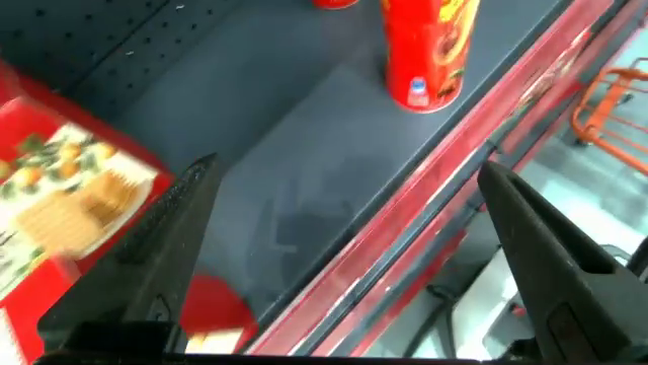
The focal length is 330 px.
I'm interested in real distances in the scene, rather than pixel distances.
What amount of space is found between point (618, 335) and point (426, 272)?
100.4 cm

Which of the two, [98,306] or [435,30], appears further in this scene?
[435,30]

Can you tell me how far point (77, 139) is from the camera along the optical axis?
230 mm

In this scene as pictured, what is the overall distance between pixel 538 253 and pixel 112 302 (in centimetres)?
10.6

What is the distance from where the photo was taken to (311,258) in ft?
0.888

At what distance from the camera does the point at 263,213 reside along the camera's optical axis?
0.291 meters

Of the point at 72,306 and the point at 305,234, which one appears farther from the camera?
the point at 305,234

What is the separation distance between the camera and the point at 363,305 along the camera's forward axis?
0.622 meters

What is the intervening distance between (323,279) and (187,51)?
0.970ft

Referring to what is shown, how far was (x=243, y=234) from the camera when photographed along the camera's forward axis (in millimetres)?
288

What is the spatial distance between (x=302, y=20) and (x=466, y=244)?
2.962 feet

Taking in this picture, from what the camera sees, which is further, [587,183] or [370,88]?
[587,183]

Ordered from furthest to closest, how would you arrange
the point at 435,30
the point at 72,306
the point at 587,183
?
the point at 587,183
the point at 435,30
the point at 72,306

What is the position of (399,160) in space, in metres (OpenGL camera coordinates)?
(0.066, 0.022, -0.285)

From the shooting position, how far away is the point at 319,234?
27.6 centimetres

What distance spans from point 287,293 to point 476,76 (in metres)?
0.252

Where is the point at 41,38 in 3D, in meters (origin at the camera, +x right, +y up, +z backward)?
(-0.250, 0.132, -0.292)

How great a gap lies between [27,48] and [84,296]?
33.6 centimetres

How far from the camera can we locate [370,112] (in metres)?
0.305

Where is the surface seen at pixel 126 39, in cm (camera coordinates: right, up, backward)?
(-20.1, 15.1, -33.6)

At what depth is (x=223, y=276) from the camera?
27.8 centimetres

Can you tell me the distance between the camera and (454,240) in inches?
40.75

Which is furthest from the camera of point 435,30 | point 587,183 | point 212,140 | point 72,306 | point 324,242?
point 587,183
